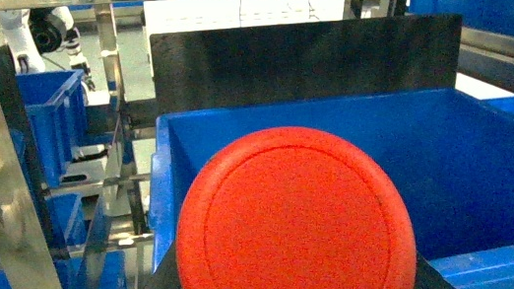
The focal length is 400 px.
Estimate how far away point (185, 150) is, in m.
0.56
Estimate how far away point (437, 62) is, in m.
0.62
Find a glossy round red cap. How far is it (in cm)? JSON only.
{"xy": [295, 241], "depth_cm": 6.4}
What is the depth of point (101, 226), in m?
0.63
